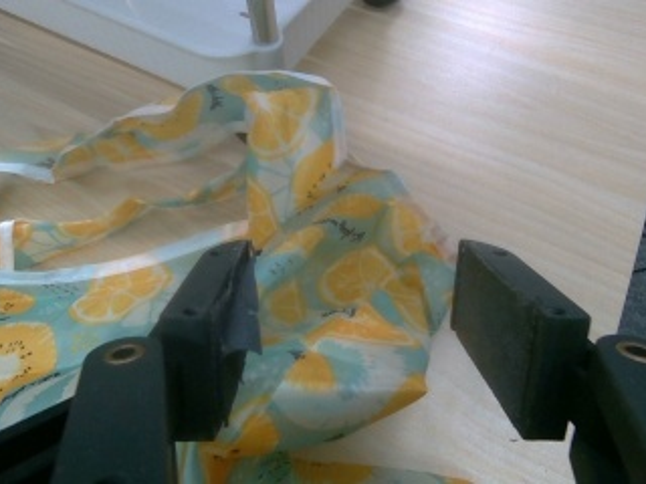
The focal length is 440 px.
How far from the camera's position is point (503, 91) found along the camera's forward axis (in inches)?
11.00

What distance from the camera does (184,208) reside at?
251 millimetres

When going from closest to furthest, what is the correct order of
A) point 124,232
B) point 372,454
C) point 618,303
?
point 372,454 → point 618,303 → point 124,232

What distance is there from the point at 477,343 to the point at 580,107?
0.794 ft

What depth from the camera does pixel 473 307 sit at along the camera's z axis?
9.4cm

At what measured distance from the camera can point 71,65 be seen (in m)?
0.31

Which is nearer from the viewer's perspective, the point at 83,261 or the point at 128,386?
the point at 128,386

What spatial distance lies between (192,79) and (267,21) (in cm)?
6.4

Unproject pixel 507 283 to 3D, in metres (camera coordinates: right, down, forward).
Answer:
(0.034, 0.008, 0.081)

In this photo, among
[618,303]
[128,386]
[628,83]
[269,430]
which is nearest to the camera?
[128,386]

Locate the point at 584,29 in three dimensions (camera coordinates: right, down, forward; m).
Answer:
(0.179, -0.146, 0.302)

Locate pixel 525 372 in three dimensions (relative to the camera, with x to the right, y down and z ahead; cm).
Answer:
(3.4, 2.2, 7.5)

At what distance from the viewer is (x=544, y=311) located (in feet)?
0.24

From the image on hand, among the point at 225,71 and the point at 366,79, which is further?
the point at 366,79

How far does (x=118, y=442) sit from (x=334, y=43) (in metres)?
0.30

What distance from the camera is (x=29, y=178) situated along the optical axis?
0.27m

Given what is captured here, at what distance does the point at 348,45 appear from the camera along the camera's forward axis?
0.30m

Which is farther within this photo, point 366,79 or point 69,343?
point 366,79

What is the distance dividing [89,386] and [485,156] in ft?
0.81

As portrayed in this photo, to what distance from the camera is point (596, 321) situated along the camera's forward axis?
21.3cm

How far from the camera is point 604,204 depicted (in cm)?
24.1

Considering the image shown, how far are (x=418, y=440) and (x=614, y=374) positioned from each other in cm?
14.7

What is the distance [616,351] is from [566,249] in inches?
7.23
